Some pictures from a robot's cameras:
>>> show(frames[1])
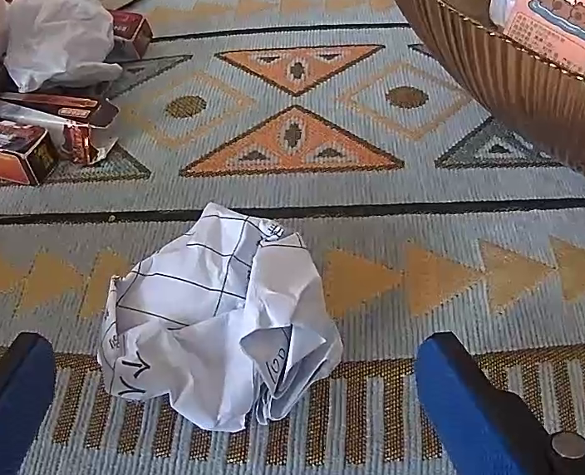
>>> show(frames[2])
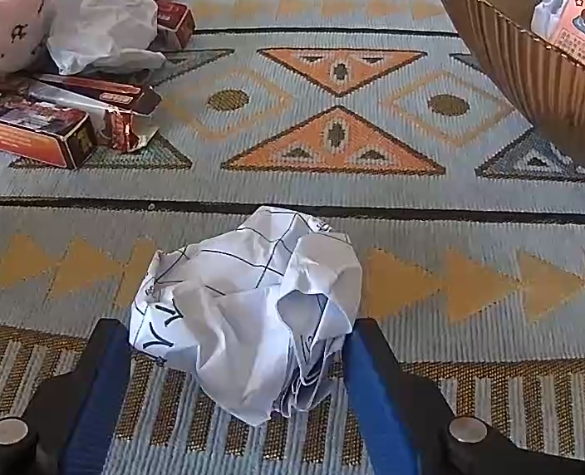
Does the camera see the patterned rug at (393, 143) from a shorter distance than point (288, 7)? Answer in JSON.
{"result": true}

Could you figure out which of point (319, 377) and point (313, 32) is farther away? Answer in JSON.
{"result": "point (313, 32)"}

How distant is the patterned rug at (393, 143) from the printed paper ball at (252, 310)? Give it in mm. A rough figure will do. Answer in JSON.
{"result_mm": 119}

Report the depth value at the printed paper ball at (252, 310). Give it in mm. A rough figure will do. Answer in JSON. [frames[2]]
{"result_mm": 111}

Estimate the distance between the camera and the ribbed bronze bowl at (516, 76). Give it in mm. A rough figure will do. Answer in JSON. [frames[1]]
{"result_mm": 129}

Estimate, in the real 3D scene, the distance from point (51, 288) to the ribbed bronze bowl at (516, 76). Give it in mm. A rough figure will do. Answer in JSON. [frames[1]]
{"result_mm": 166}

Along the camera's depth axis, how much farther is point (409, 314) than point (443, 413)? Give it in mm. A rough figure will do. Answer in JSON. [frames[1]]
{"result_mm": 60}

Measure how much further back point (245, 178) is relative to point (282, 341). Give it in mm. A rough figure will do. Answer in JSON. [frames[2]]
{"result_mm": 88}

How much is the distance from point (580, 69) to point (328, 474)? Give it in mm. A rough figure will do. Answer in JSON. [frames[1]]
{"result_mm": 173}

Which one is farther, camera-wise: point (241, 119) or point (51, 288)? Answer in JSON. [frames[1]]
{"result": "point (241, 119)"}

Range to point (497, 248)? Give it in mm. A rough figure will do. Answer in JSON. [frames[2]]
{"result_mm": 171}

